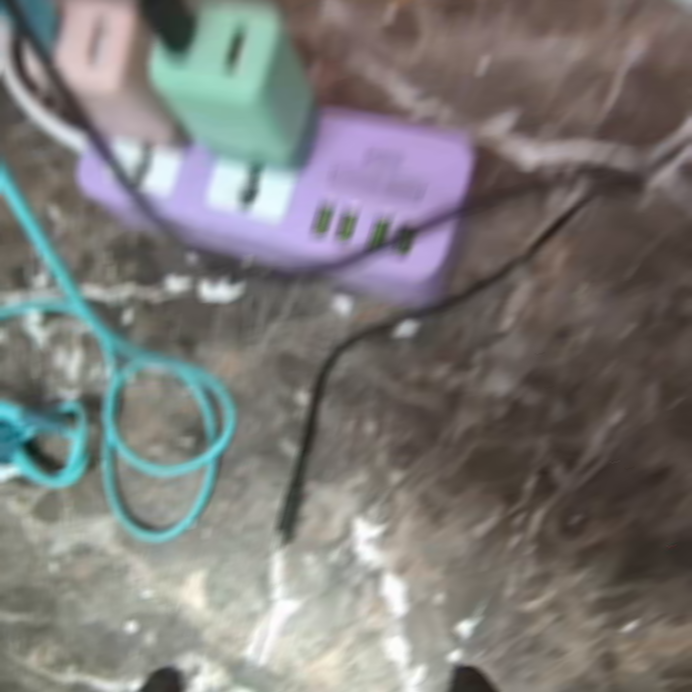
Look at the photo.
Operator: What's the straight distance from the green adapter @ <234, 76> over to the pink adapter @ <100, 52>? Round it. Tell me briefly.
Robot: I'd say 5 cm.
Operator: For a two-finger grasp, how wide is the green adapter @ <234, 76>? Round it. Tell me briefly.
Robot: I'd put it at 5 cm.
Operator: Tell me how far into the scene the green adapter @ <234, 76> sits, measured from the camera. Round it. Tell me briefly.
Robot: 15 cm, roughly.
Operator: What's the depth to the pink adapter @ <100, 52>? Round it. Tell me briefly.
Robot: 16 cm or so.
